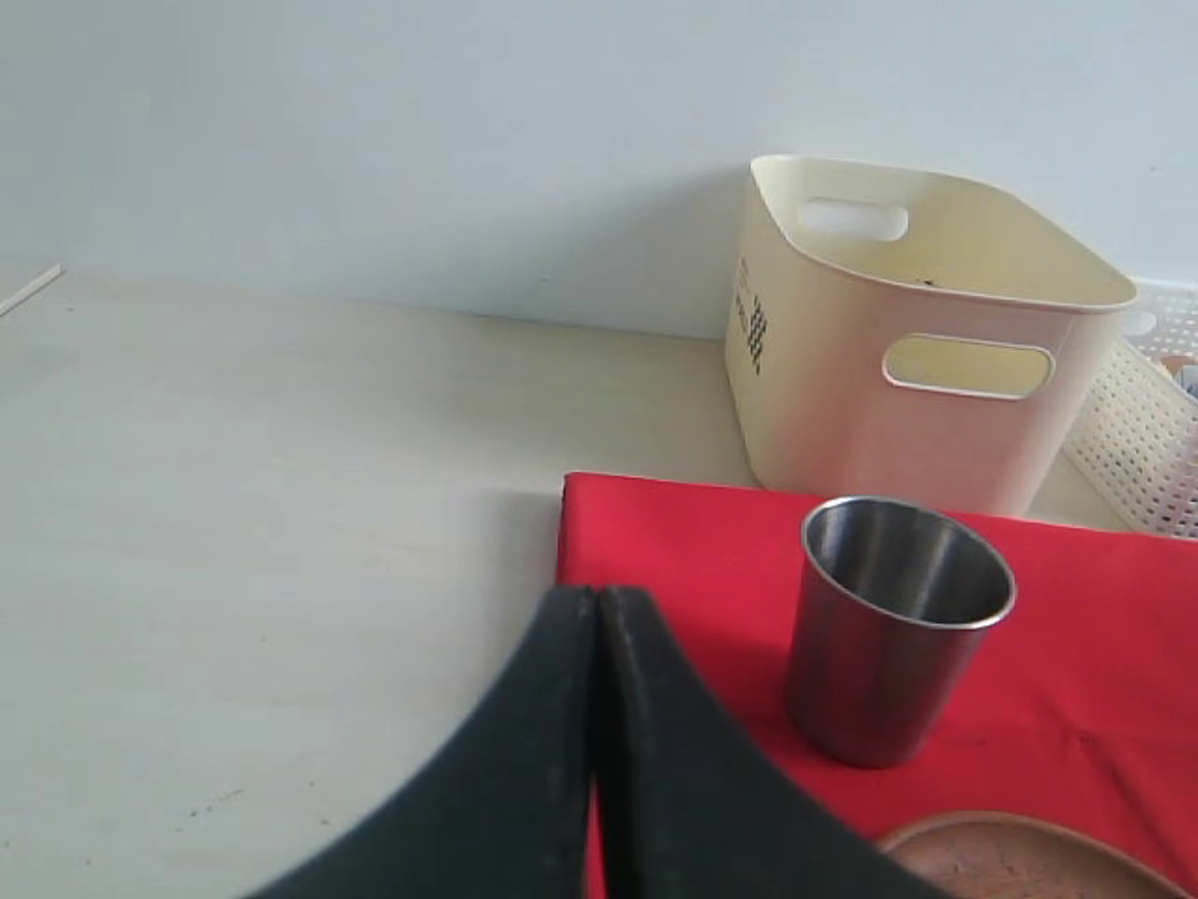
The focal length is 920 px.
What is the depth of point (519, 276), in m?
0.67
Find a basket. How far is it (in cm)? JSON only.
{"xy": [921, 328], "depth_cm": 43.3}
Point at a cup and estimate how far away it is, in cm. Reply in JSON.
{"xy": [905, 590], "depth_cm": 36.0}
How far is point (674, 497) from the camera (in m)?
0.46
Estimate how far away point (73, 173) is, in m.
0.64
